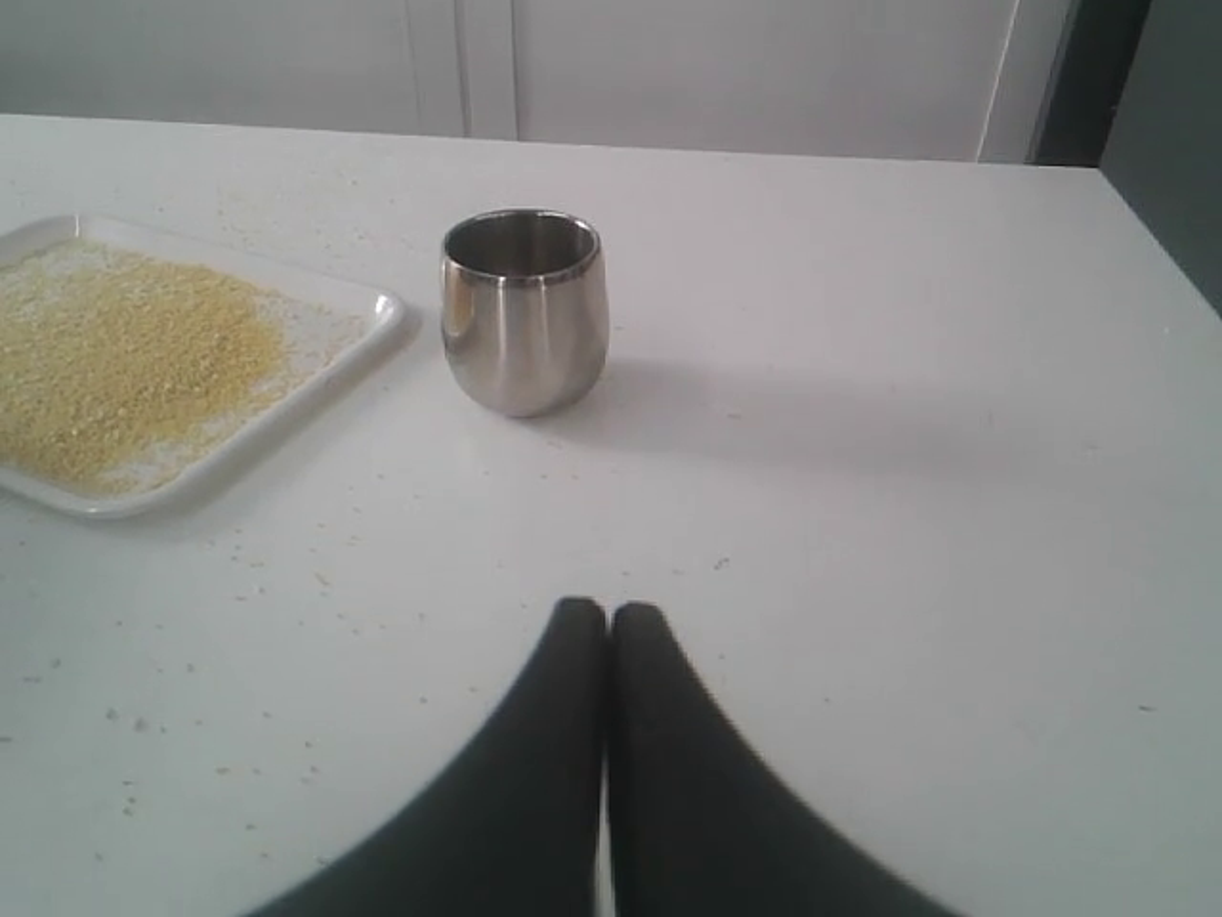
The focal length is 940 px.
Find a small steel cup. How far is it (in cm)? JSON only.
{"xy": [554, 304], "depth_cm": 42.4}
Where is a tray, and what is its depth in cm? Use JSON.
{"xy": [337, 323], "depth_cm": 53.1}
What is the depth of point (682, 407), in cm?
47.2
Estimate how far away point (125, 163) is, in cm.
74.1
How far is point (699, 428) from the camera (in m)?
0.46
